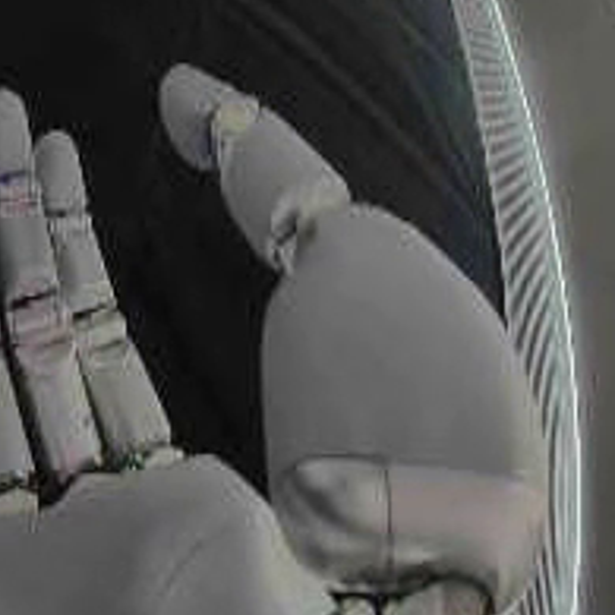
Operator: How far does pixel (310, 17) sit from pixel (512, 20)? (in m) Round it.
Robot: roughly 1.6 meters
Operator: Check which of pixel (398, 134) and pixel (512, 20) is farther from the camera.
Robot: pixel (512, 20)
Operator: Distance from camera: which is greater, pixel (310, 17) or pixel (402, 58)?
Robot: pixel (402, 58)
Operator: distance camera pixel (499, 67)
(in m) Round it.
Robot: roughly 2.0 meters
